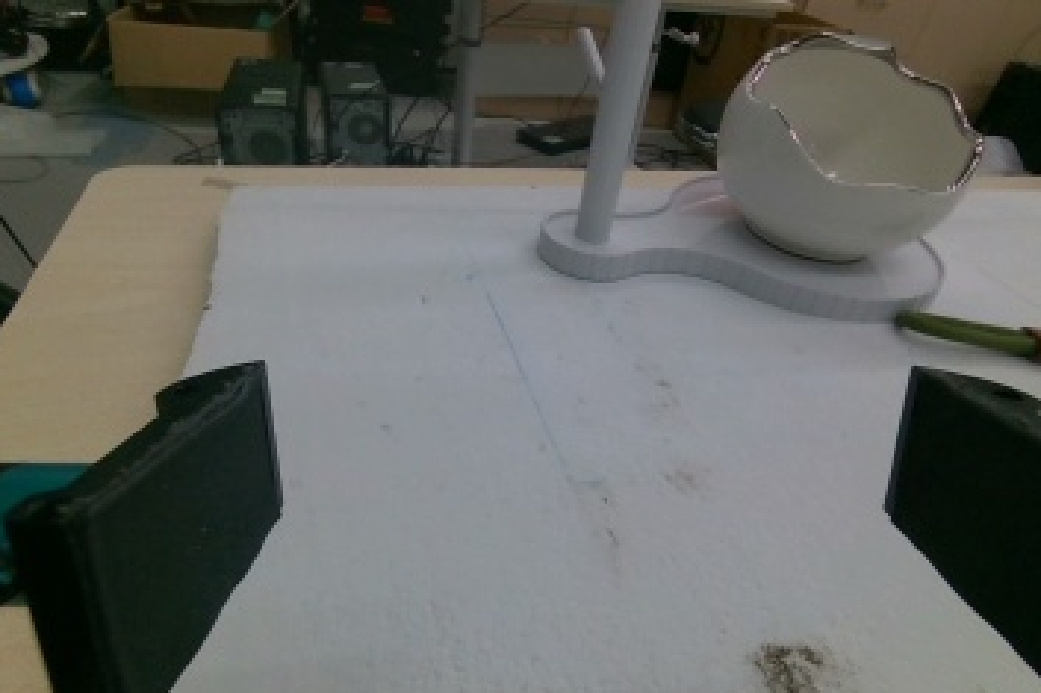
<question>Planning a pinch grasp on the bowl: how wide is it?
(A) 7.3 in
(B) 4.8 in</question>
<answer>B</answer>
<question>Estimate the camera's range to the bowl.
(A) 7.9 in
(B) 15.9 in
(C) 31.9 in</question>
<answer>B</answer>
